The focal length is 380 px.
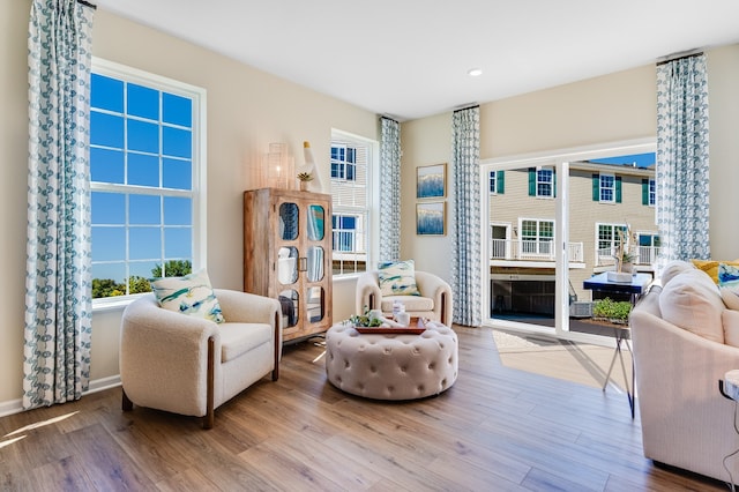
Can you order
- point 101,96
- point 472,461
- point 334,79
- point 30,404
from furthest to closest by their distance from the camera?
point 334,79 → point 101,96 → point 30,404 → point 472,461

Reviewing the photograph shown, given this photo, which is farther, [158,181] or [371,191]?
[371,191]

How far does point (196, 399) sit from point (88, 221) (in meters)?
1.56

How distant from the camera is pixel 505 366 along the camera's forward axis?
3346 millimetres

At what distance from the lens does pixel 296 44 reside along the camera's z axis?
335 centimetres

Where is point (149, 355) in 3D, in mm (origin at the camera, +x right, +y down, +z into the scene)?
(-1341, 665, 2316)

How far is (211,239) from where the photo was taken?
352 centimetres

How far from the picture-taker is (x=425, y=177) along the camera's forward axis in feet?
17.6

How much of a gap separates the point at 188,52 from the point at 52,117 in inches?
51.1

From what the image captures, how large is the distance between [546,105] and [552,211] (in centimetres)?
122

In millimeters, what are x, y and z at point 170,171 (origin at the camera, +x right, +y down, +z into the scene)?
(-1770, -662, 3377)

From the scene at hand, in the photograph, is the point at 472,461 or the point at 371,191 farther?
the point at 371,191

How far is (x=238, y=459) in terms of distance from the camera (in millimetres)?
1946

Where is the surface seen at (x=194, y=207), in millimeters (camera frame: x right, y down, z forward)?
(-1608, -356, 3494)

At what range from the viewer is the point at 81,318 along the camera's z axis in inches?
105

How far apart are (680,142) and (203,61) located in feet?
14.4

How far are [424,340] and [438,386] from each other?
327mm

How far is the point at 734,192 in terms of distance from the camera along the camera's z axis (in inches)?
130

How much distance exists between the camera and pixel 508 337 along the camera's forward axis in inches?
170

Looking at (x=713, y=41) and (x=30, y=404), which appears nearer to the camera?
(x=30, y=404)

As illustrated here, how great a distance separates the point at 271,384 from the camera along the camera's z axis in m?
2.95

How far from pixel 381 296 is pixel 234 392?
80.1 inches

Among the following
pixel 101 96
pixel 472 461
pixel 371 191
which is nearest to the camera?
pixel 472 461
